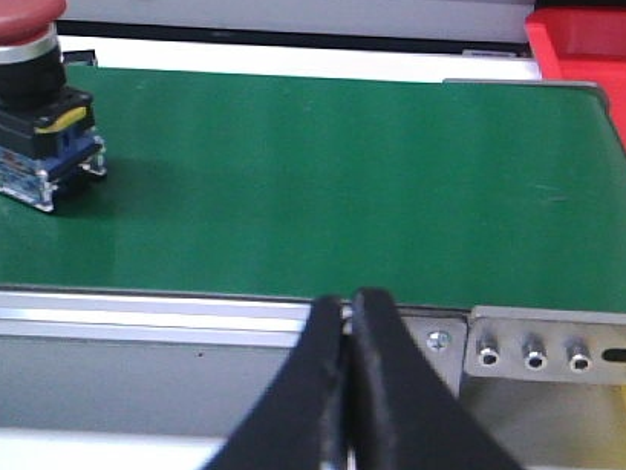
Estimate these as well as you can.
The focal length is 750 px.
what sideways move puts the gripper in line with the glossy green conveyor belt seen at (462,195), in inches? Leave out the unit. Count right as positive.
1.6
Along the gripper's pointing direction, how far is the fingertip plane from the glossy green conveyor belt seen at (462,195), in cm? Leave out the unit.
16.7
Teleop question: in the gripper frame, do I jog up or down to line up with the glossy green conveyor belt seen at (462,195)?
down
